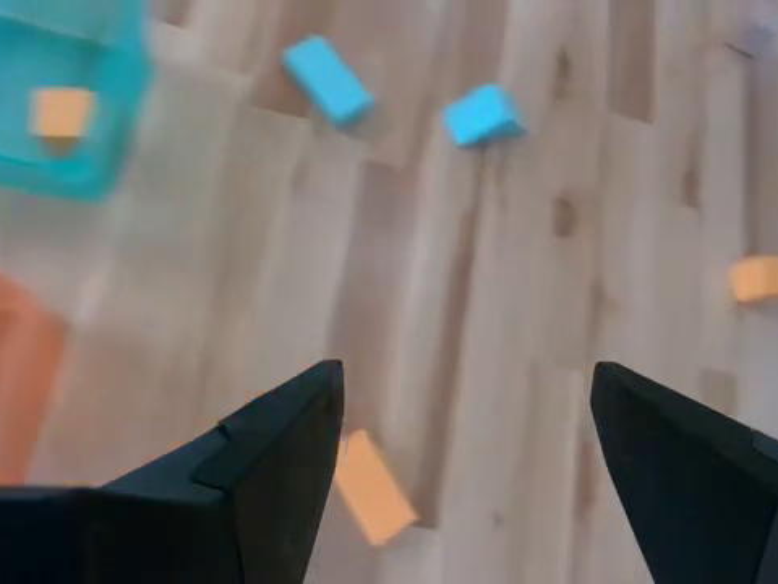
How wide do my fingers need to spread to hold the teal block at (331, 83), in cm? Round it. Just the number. 3
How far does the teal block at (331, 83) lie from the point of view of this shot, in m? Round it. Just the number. 0.35
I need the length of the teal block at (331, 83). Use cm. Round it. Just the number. 6
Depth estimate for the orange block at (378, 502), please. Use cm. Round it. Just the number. 30
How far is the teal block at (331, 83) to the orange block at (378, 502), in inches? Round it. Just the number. 11
